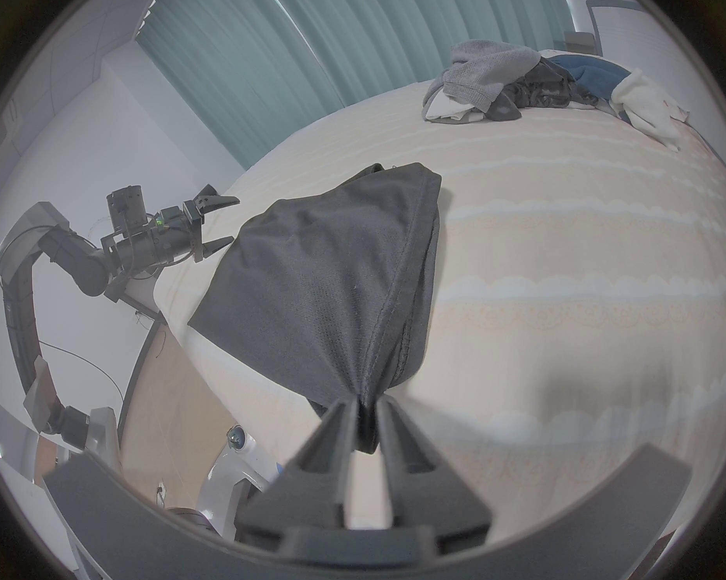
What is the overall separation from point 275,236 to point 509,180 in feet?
0.785

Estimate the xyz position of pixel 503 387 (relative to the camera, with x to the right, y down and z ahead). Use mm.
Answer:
(68, 47, 80)

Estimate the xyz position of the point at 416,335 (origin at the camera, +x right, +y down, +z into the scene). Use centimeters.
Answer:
(2.9, 2.5, 10.6)

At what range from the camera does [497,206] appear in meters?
0.138

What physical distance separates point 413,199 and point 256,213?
37.4 cm

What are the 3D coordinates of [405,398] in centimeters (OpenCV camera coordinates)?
(2.2, 5.7, 9.8)

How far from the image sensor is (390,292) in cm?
11.2

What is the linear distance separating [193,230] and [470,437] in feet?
1.343

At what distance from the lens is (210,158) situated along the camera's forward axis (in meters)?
1.741

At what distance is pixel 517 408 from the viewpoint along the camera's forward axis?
72mm

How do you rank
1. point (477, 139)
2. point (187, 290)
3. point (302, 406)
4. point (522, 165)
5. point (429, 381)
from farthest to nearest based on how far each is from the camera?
point (187, 290) > point (477, 139) > point (522, 165) > point (302, 406) > point (429, 381)

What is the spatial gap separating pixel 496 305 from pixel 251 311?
0.189 meters

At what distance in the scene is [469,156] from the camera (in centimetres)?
19.0

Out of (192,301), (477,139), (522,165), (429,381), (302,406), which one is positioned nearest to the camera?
(429,381)

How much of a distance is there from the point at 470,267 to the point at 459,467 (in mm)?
114

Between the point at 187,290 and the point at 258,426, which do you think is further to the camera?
the point at 187,290

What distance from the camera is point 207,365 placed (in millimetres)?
197

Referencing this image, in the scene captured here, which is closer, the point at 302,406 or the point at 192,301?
the point at 302,406

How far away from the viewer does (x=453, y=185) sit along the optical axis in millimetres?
173

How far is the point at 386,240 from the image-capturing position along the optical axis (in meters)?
0.134

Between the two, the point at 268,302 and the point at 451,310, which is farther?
the point at 268,302

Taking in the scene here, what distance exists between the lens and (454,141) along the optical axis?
0.222 meters

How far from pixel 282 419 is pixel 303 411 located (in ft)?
0.072
